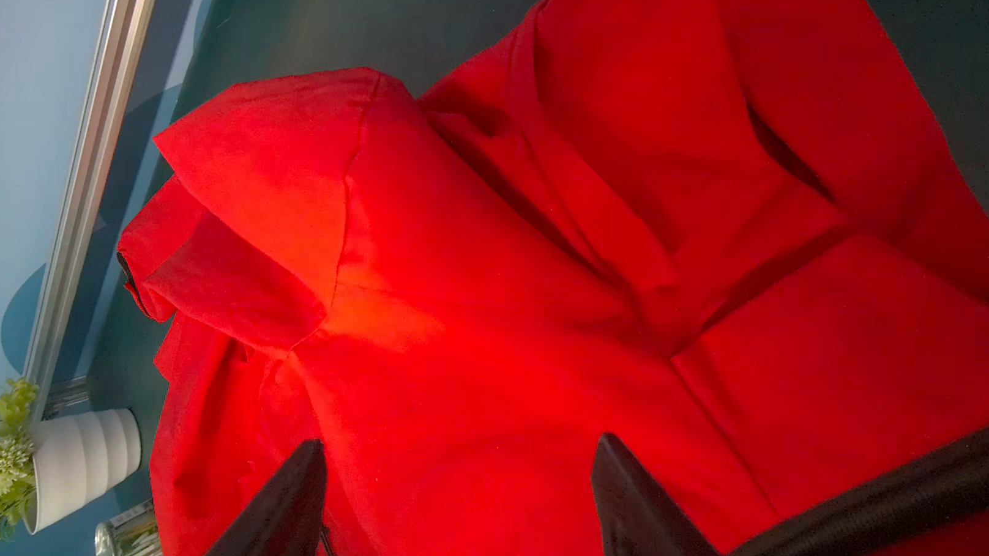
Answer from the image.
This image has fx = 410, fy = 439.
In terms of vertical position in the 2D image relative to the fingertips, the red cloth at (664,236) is further up.
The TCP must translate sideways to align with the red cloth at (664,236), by 8.7 cm to the right.
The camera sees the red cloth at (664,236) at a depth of 16.3 cm.
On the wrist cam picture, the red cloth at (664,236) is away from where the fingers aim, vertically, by 1.0 cm up.
